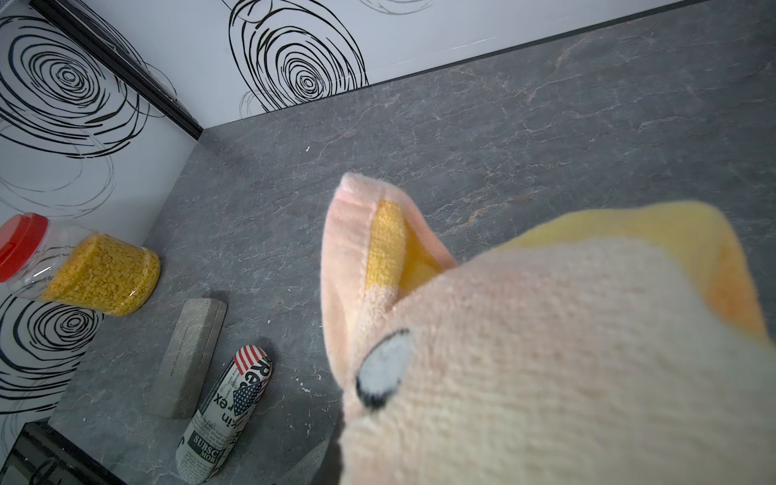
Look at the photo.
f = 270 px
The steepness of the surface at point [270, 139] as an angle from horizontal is 0 deg.
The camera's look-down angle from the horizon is 57 deg.
